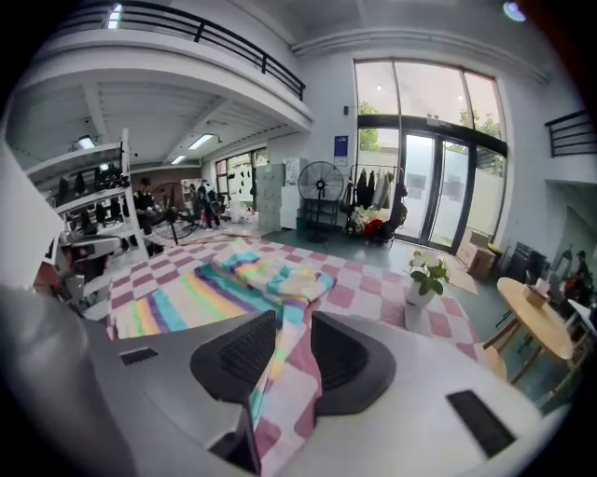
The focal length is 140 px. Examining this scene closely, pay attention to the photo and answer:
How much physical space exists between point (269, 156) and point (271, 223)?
1.93 metres

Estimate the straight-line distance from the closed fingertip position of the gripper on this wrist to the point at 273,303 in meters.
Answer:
0.23

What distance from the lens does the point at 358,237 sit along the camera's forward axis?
9.395 feet

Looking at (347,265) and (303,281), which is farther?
(347,265)

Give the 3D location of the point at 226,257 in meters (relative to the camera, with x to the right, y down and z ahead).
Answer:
(-0.214, 0.045, 0.420)

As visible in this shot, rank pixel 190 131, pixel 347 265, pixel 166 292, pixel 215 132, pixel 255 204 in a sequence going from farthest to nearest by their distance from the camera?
pixel 255 204 → pixel 215 132 → pixel 190 131 → pixel 347 265 → pixel 166 292

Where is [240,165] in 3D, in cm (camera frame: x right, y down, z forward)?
(-198.1, -289.1, 462.6)

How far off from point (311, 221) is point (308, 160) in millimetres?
1460

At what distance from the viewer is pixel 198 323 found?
242 millimetres

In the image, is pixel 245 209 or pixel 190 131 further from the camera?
pixel 245 209

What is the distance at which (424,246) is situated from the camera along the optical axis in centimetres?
242.0

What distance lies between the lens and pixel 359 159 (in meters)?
2.65

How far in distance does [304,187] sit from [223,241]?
2.66 metres

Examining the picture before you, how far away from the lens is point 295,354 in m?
0.21

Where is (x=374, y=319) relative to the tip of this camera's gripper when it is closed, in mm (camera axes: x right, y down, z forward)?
(189, 118, 164)

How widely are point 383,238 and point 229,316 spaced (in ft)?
9.79

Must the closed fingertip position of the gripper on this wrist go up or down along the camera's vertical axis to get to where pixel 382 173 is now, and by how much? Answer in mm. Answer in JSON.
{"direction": "up", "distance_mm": 1361}

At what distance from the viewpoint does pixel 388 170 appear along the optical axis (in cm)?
225.6

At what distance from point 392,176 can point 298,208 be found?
201.2cm

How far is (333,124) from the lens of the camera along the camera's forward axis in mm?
2454

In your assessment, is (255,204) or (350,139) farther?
(255,204)

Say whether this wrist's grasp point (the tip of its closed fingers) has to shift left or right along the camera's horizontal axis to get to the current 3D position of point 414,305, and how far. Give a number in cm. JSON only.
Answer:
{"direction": "right", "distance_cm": 32.2}

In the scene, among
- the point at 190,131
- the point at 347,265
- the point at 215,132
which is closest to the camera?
the point at 347,265

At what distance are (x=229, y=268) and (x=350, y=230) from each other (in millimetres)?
2765

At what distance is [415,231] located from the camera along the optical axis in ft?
8.28

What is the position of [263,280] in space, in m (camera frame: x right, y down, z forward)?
(-0.078, 0.096, 0.352)

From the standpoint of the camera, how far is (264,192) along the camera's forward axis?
3.52m
